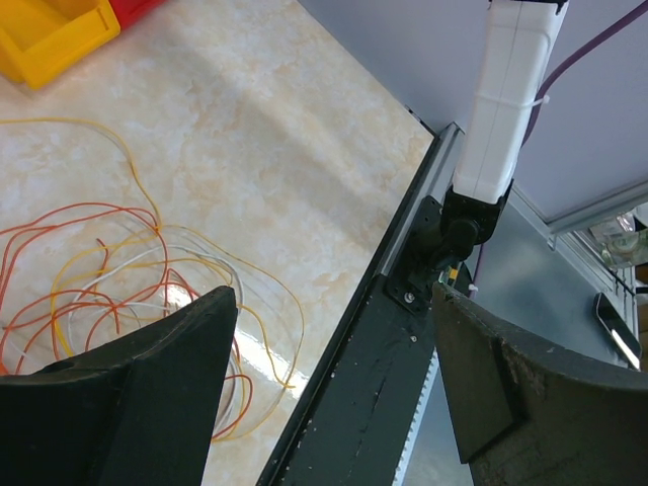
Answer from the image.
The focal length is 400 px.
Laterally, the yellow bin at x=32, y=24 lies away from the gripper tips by 11.8 inches left.
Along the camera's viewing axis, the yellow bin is 15.3 inches out.
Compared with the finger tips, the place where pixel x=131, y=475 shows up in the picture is lower.
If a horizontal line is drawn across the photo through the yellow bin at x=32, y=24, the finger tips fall below it.
